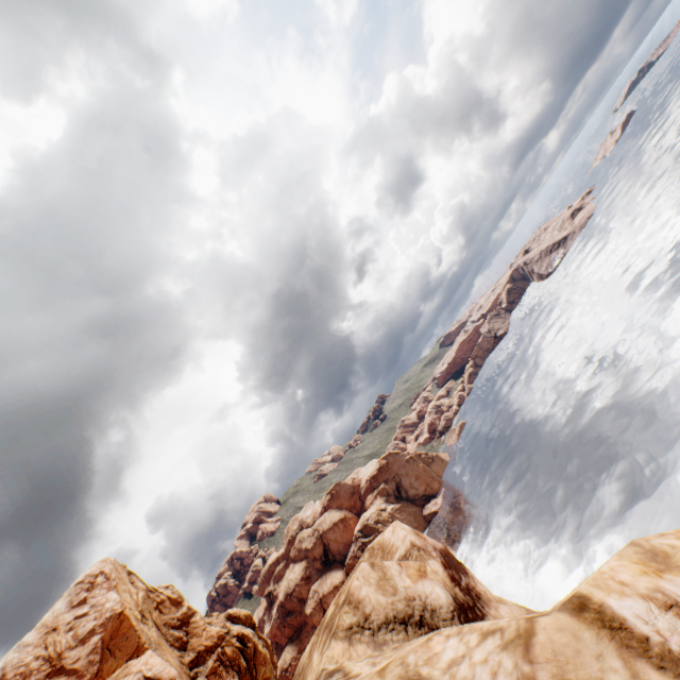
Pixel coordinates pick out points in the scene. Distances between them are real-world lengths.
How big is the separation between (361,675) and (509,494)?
74.5 m

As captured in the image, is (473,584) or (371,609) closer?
(371,609)

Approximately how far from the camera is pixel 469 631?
6.44 feet

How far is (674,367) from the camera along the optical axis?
44.0 m

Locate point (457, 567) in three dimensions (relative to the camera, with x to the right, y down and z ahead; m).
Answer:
(1.38, 2.69, 4.01)

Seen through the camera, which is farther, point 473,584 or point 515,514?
point 515,514

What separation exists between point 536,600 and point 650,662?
187ft

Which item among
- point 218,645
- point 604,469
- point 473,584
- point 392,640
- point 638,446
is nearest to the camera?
point 392,640

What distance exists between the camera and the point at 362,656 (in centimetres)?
275

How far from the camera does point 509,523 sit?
192 feet

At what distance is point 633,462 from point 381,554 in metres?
52.2

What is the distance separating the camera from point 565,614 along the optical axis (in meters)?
1.61

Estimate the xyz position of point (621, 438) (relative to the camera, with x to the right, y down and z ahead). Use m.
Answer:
(37.61, 13.15, 45.50)

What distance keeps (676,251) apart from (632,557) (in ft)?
272

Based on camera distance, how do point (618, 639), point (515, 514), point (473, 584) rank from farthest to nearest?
point (515, 514) → point (473, 584) → point (618, 639)

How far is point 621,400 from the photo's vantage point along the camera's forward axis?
5003 centimetres

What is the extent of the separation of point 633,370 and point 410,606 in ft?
213

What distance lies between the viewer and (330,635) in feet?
10.1

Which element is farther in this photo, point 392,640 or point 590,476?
point 590,476

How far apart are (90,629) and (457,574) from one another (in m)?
41.2

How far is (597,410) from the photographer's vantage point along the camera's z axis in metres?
53.8

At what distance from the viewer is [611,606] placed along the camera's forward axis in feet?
5.24

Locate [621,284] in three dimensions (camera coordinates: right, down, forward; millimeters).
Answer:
(59461, -11802, 71938)
